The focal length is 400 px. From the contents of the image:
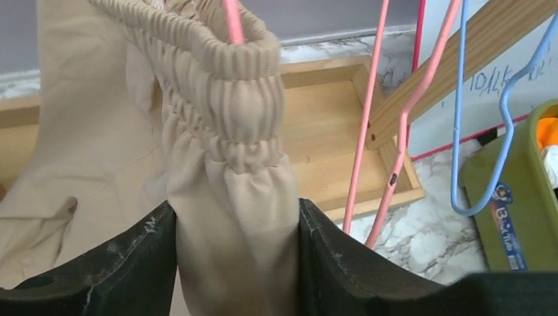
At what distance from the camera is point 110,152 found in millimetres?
349

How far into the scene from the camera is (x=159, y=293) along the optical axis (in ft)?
0.360

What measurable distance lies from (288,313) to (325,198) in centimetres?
46.2

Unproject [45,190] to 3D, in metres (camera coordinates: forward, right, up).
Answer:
(0.375, -0.229, -0.032)

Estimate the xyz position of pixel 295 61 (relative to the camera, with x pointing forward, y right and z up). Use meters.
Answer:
(0.655, 0.026, 0.159)

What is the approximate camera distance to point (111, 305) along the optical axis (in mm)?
72

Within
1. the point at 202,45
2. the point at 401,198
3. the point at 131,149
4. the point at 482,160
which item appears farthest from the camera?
the point at 482,160

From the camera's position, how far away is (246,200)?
11.2 centimetres

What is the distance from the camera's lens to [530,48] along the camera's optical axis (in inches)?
24.56

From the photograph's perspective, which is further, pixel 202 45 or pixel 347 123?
pixel 347 123

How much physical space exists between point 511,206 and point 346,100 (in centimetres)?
27.7

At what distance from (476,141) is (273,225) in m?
0.674

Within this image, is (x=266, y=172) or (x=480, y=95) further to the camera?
(x=480, y=95)

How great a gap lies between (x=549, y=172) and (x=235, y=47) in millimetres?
541

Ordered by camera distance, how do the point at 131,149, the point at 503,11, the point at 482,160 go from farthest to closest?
the point at 482,160, the point at 503,11, the point at 131,149

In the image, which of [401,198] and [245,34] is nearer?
[245,34]

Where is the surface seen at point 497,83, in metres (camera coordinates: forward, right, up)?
(0.631, 0.338, 0.116)

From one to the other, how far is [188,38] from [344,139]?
52.7cm

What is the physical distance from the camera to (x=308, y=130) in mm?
611

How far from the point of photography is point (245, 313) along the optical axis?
0.124 metres

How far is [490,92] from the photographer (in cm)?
63.4

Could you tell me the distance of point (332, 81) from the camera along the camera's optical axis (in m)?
0.651
